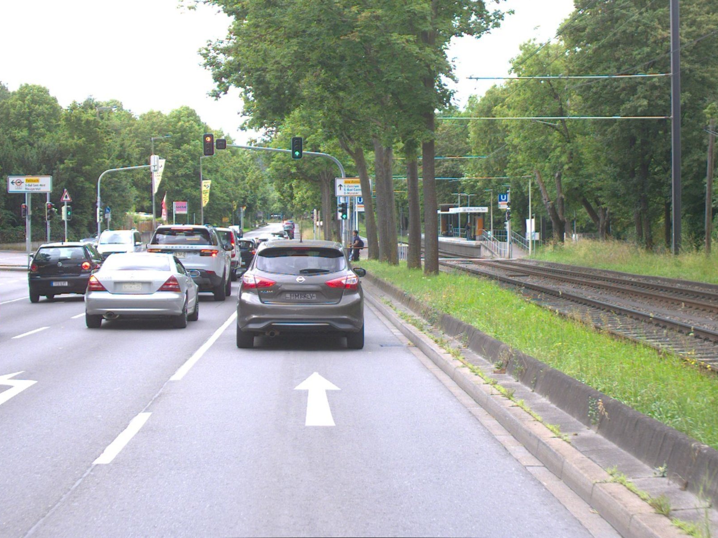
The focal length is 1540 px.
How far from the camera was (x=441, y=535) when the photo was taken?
812 centimetres

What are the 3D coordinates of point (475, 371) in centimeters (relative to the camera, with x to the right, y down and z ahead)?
(127, 111, 1680)

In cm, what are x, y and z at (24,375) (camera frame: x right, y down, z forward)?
(-374, 118, 1715)

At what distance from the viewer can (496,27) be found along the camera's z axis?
3893 centimetres

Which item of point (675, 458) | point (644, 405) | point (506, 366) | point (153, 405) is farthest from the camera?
point (506, 366)

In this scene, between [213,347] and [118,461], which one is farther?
[213,347]

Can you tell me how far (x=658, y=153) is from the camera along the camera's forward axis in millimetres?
65869

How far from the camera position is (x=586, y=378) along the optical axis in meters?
13.5

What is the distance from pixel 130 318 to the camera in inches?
1005

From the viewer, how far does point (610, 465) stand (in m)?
9.80

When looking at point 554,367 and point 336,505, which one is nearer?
point 336,505

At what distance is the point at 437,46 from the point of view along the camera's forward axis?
37947 mm

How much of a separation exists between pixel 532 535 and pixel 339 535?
102 cm

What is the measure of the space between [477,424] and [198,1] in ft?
87.7

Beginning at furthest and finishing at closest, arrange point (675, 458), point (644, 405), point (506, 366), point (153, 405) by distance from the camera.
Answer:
point (506, 366)
point (153, 405)
point (644, 405)
point (675, 458)

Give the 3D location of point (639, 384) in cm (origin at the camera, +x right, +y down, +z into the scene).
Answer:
(218, 89, 1200)

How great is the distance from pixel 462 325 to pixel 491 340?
319cm

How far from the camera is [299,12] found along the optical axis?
128 feet

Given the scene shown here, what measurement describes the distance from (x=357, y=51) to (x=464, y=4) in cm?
693

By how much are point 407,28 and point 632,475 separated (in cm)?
3078

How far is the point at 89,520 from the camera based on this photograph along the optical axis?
336 inches

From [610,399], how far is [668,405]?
1.99 feet

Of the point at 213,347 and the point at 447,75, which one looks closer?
the point at 213,347
